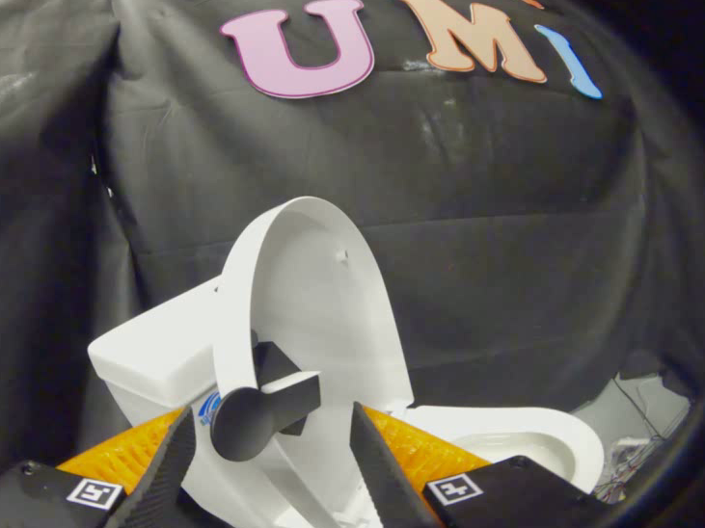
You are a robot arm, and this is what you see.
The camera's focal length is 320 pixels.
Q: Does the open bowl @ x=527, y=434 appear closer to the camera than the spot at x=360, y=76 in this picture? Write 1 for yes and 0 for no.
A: 1
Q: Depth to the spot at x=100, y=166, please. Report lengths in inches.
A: 21.4 inches
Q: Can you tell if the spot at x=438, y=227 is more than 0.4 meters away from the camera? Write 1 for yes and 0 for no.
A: 1
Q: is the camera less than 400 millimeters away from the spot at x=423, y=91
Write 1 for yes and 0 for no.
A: 0
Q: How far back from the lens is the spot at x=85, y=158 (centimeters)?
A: 45.1 centimeters
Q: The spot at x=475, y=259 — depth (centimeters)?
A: 65.9 centimeters
